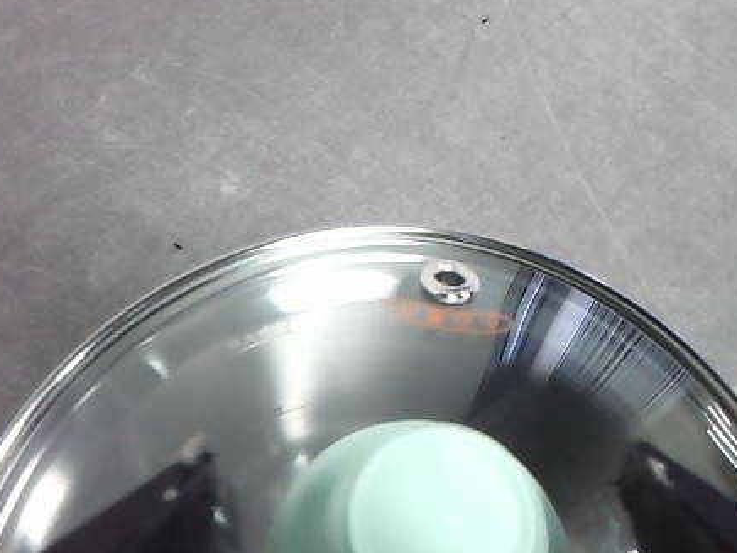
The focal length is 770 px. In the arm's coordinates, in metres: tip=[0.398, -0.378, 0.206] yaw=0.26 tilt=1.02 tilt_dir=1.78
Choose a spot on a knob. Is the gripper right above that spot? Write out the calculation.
Knob: at (435, 542)
Spot straight below the gripper: (428, 471)
Error right in the picture ≈ 0.001 m
Error up in the picture ≈ -0.017 m
Picture right, in the arm's axes = (cos(yaw), sin(yaw)) = (cos(0.26), sin(0.26)) = (0.966, 0.257)
Picture up, in the arm's axes = (-sin(yaw), cos(yaw)) = (-0.257, 0.966)
Move = error right · picture right + error up · picture up = 0.001 · (0.966, 0.257) + (-0.017) · (-0.257, 0.966) = (0.005, -0.016) m
Target = tip + move = (0.398, -0.378) + (0.005, -0.016) = (0.403, -0.394) m
Distance to move = √(0.005² + (-0.016)²) = 0.017 m
Lined up (within 0.02 m)? 0.017 < 0.02, so yes
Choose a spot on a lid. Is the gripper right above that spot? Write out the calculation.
Lid: at (376, 337)
Spot straight below the gripper: (428, 471)
Error right in the picture ≈ -0.009 m
Error up in the picture ≈ 0.040 m
Picture right, in the arm's axes = (cos(yaw), sin(yaw)) = (cos(0.26), sin(0.26)) = (0.966, 0.257)
Picture up, in the arm's axes = (-sin(yaw), cos(yaw)) = (-0.257, 0.966)
Move = error right · picture right + error up · picture up = -0.009 · (0.966, 0.257) + 0.040 · (-0.257, 0.966) = (-0.019, 0.036) m
Target = tip + move = (0.398, -0.378) + (-0.019, 0.036) = (0.379, -0.342) m
Distance to move = √((-0.019)² + 0.036²) = 0.041 m
Lined up (within 0.02 m)? 0.041 ≥ 0.02, so no
